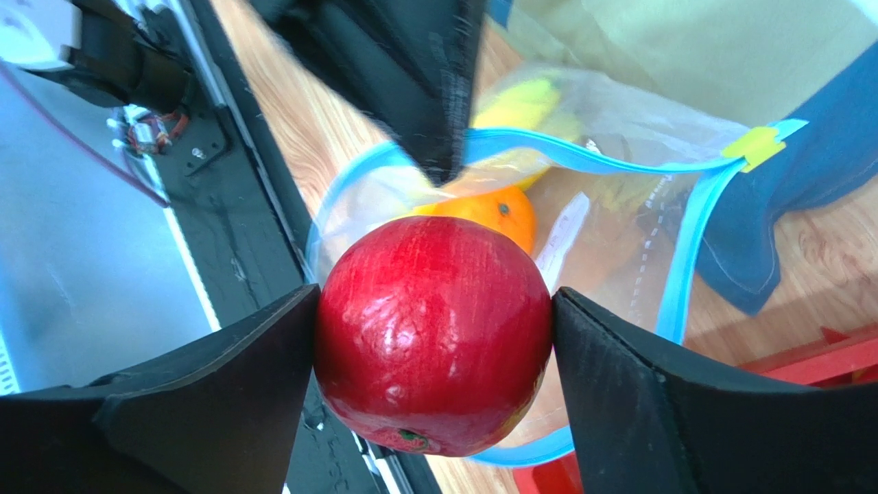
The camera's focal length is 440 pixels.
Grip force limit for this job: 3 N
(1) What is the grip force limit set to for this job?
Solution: The grip force limit is 3 N.
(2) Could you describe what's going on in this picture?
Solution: A dark gripper holds a shiny red fruit, which looks like an apple, in front of an open clear plastic bag with blue edges. Inside the bag there is an orange fruit and something yellow. Around it are a wood-grain surface, blue fabric, a red plastic item and some blurry robot hardware.
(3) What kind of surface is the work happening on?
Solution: It is a light wood-grain surface, like a tabletop.
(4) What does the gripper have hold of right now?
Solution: A shiny red apple-like fruit
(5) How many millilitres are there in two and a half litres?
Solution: There are 2,500 millilitres in two and a half litres.
